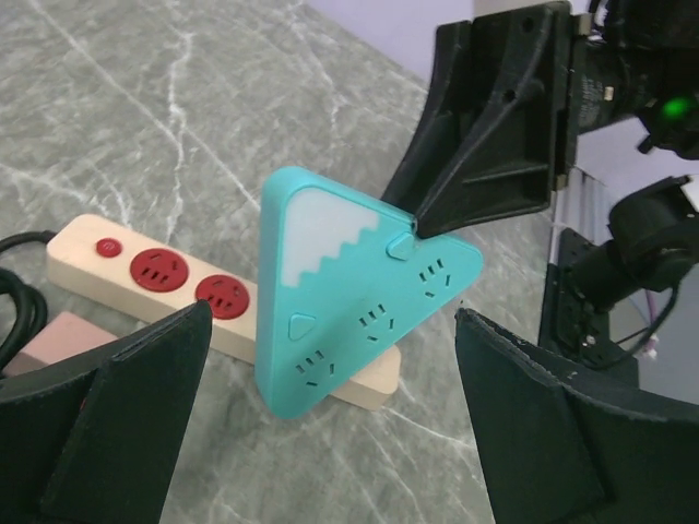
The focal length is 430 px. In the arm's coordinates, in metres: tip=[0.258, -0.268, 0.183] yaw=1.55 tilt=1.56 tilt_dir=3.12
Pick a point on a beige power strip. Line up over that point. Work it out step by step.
Beige power strip: at (93, 251)
Spot straight below the gripper: (244, 446)
Offset right in the image ≈ -0.120 m
Offset up in the image ≈ 0.096 m
Image right, in the arm's axes = (cos(yaw), sin(yaw)) = (cos(1.55), sin(1.55)) = (0.021, 1.000)
Image up, in the arm's axes = (-sin(yaw), cos(yaw)) = (-1.000, 0.021)
Move = offset right · image right + offset up · image up = -0.120 · (0.021, 1.000) + 0.096 · (-1.000, 0.021) = (-0.099, -0.118) m
New position = tip + move = (0.258, -0.268) + (-0.099, -0.118) = (0.159, -0.386) m
Length of the move = √((-0.099)² + (-0.118)²) = 0.154 m
Lined up before the move (within 0.02 m)? 0.154 ≥ 0.02, so no
